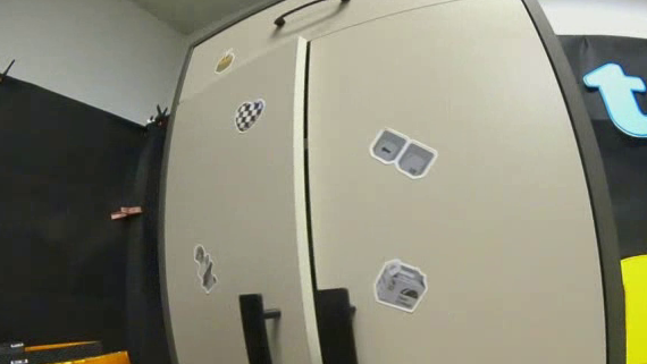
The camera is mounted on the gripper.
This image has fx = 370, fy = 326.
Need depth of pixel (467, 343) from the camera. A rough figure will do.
0.24 meters

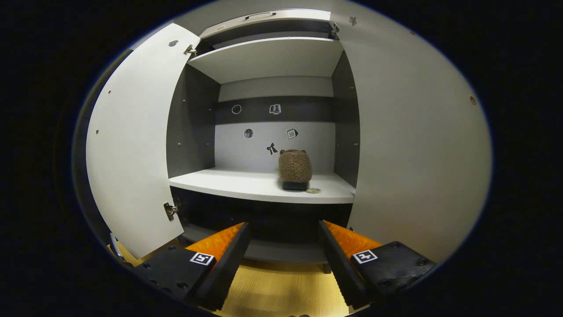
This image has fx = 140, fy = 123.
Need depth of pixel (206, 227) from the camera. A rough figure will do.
0.36 meters

